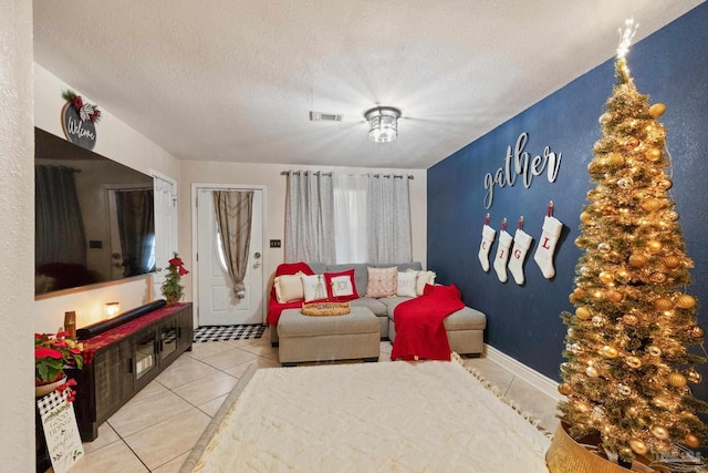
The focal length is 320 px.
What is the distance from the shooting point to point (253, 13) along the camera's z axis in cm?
157

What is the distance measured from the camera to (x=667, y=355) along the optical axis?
1274mm

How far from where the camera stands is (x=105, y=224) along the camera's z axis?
2.35 m

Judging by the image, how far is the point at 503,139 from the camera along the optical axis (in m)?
2.98

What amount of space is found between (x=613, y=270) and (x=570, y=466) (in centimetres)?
93

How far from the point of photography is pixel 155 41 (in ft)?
5.84

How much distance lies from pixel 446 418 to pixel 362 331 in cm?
115

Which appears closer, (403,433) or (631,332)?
(631,332)

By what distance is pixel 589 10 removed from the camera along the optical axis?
155 cm

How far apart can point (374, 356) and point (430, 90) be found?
236cm

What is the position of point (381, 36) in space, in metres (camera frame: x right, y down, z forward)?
(0.15, -1.09, 1.72)

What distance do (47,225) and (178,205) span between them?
244cm

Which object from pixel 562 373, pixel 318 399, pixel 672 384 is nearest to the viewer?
pixel 672 384

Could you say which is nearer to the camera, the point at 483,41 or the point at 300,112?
the point at 483,41

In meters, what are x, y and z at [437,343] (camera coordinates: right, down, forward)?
(0.79, 1.01, 2.99)

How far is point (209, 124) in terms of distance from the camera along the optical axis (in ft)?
9.77

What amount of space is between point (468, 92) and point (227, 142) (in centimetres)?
252

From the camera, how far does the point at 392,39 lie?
68.7 inches

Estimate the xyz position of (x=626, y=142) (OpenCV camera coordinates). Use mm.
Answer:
(1157, -399, 1346)

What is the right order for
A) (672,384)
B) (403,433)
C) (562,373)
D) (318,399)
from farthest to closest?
1. (318,399)
2. (403,433)
3. (562,373)
4. (672,384)

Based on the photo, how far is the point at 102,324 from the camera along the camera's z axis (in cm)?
224

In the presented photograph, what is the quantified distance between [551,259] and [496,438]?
1.27 meters
